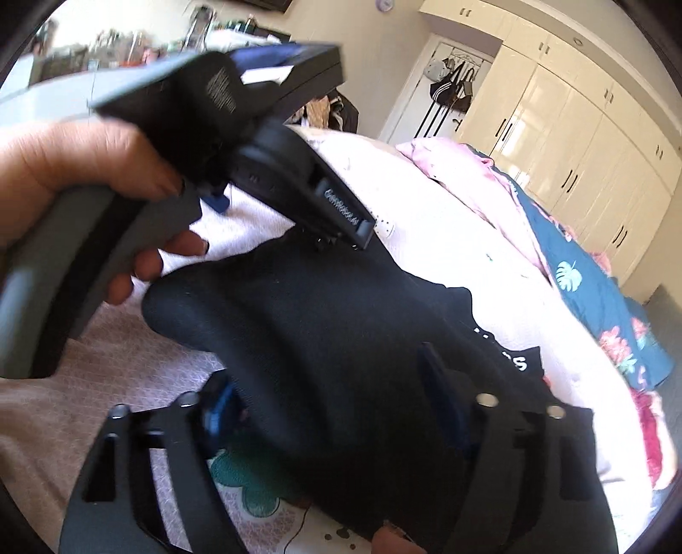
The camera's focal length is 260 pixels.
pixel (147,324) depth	12 cm.
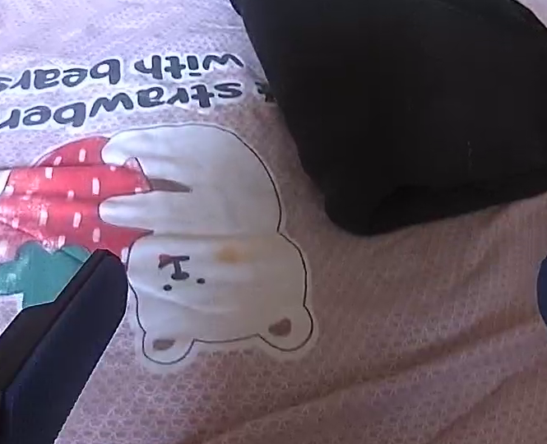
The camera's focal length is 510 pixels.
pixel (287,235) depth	24 cm.
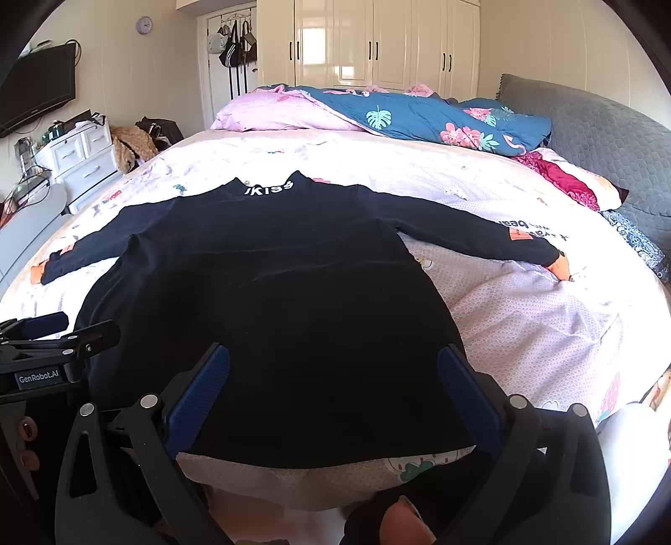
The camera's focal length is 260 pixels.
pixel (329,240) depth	32 cm.
